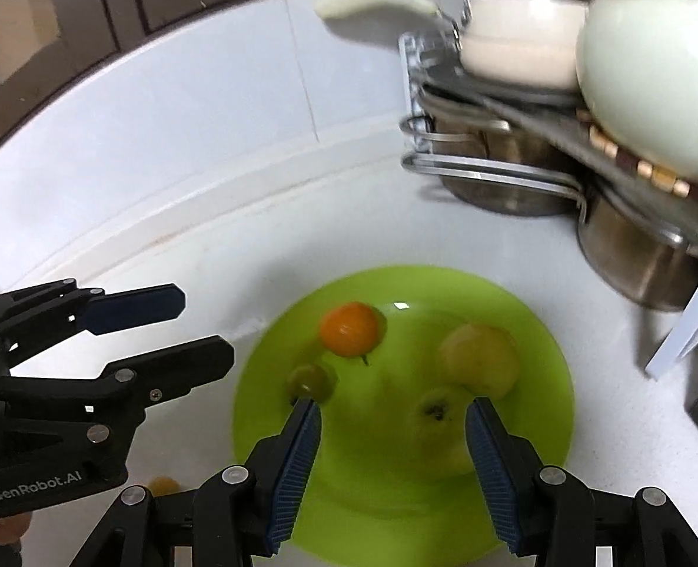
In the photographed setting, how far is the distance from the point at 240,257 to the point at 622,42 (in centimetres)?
37.4

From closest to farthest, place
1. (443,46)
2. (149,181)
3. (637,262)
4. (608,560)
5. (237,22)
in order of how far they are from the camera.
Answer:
(608,560)
(637,262)
(237,22)
(443,46)
(149,181)

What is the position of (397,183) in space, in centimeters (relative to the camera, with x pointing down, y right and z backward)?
(-11.9, 5.6, -41.7)

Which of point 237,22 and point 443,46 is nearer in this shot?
point 237,22

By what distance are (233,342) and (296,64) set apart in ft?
1.03

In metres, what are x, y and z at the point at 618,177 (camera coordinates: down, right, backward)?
(-0.065, 0.152, -0.161)

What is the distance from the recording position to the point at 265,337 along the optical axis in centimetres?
26.2

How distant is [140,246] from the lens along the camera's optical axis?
43.7 cm

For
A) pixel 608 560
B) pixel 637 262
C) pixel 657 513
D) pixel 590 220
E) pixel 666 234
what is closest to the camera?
pixel 657 513

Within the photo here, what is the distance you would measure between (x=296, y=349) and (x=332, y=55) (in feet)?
1.11

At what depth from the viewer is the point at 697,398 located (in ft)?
0.53

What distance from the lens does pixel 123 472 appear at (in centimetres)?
8.0

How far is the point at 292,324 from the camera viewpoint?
26.9 cm

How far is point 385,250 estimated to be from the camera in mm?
336

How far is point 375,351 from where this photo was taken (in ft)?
0.83

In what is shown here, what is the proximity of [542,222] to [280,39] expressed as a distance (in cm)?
35.2

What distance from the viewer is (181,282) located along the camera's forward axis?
370 mm

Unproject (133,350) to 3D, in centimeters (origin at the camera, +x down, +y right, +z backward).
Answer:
(6.2, -21.8, -31.4)

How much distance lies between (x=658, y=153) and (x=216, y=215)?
461 millimetres

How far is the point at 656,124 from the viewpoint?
123mm

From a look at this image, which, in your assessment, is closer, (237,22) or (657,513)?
(657,513)

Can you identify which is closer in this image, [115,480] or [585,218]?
[115,480]

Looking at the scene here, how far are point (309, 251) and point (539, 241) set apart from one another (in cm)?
22.2
